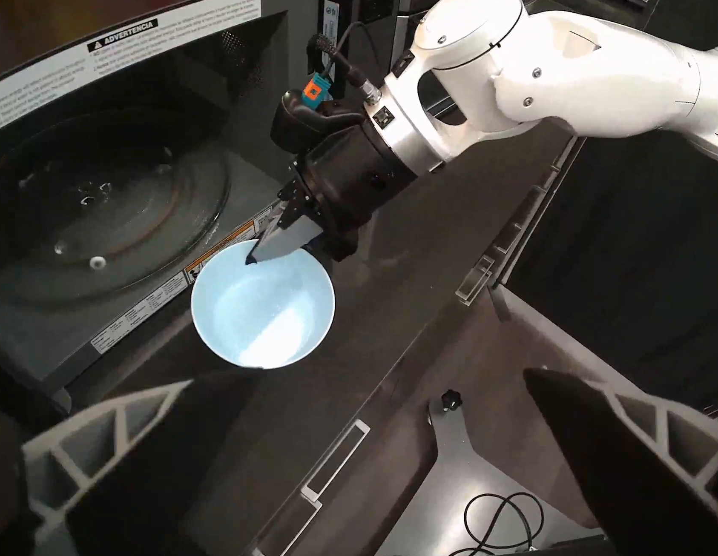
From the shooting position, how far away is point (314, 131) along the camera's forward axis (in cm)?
29.3

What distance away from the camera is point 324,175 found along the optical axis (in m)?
0.31

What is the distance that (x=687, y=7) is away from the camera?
2.078ft

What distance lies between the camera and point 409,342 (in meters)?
0.48

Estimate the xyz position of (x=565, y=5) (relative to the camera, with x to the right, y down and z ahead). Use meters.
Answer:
(0.775, -1.036, 1.376)

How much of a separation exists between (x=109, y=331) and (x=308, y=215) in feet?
0.81

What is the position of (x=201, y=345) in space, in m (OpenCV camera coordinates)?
(-0.169, 0.073, 0.447)

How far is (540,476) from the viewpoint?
117.6cm

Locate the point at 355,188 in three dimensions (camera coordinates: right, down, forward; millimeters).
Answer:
(-3, -68, 314)

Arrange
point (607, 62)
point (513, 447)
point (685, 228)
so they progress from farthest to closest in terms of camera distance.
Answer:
point (513, 447)
point (685, 228)
point (607, 62)

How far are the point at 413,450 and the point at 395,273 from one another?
2.813 ft

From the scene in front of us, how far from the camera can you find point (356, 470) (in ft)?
3.83

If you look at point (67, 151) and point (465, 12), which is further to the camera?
point (67, 151)

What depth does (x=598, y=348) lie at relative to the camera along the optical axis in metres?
1.38

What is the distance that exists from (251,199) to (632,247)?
1.03 m

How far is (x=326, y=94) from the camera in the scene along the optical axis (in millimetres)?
305

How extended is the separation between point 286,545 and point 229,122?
0.57 metres

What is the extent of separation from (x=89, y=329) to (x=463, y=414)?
3.694ft

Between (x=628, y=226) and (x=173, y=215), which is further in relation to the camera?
(x=628, y=226)

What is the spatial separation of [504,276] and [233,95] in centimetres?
125.2

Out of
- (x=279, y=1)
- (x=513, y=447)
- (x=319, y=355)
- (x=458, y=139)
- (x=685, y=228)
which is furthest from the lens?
(x=513, y=447)

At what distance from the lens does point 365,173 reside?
1.005ft

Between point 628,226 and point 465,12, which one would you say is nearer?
point 465,12
